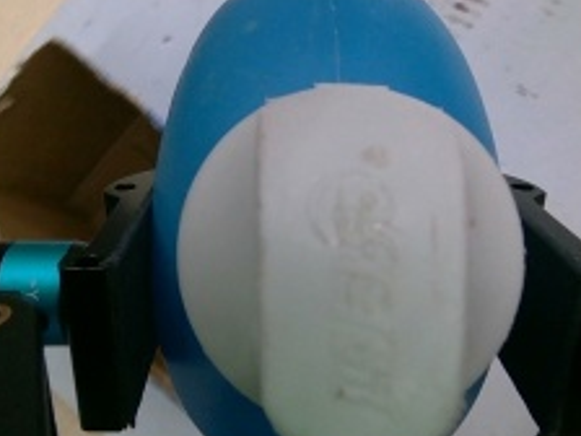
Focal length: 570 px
So how far away from us is the spot at (60, 237) in this picture?
Answer:
Approximately 36.4 cm.
I'm checking: the spot at (11, 341) further than 9.6 cm from the camera? True or false?
Answer:
False.
Judge whether the spot at (3, 307) lies more than 10 cm away from the camera. True or false?
Answer:
False.
Tell me the distance from the viewpoint to the spot at (138, 338).
Answer:
Around 8.1 cm.
I need the actual distance from the spot at (11, 341) to the spot at (138, 338), not the on-screen one.
Answer:
I'd say 2.2 cm.
Relative to the spot at (556, 395), how far back does the spot at (14, 14) sit?
Answer:
Close to 39.6 cm.
